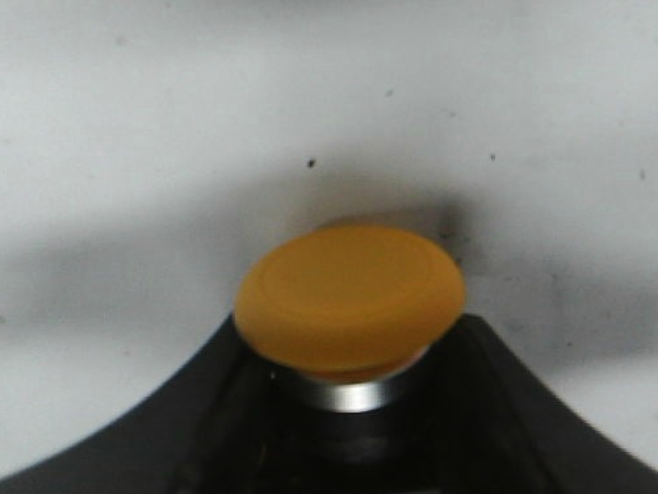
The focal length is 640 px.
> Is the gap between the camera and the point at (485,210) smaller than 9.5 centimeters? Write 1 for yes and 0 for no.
0
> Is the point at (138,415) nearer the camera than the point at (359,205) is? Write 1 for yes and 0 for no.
1
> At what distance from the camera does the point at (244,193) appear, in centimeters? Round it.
The camera sees the point at (244,193) at a depth of 12 centimeters.
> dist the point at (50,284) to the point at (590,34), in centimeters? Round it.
distance from the point at (50,284) to the point at (590,34) is roughly 11 centimeters
